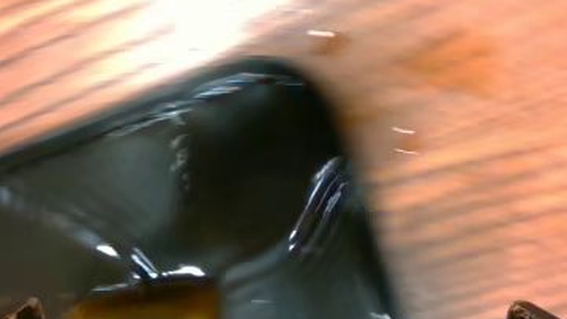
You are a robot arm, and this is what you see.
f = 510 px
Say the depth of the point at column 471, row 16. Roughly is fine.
Around 7 inches.
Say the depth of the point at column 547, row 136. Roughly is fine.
Around 7 inches.
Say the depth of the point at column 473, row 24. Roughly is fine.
Around 7 inches.
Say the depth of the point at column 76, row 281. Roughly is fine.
Around 8 inches.
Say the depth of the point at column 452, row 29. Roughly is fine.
Around 7 inches.
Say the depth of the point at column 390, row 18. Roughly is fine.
Around 7 inches.
